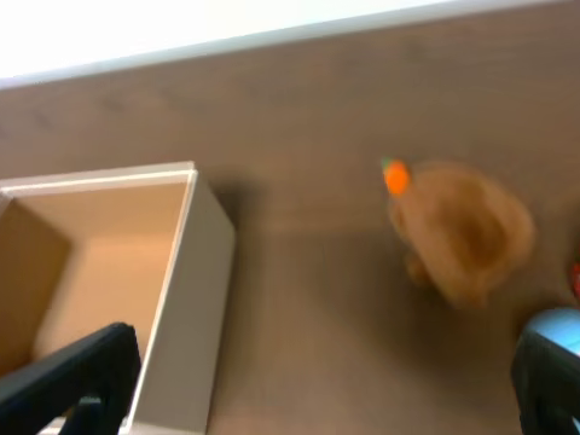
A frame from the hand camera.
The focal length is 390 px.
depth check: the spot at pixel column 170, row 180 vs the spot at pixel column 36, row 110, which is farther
The spot at pixel column 36, row 110.
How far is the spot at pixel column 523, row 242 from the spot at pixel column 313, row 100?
About 11.6 inches.
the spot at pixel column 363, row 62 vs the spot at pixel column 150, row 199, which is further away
The spot at pixel column 363, row 62.
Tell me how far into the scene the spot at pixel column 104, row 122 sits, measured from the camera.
About 21.1 inches.
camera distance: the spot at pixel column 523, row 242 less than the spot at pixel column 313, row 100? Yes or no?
Yes.
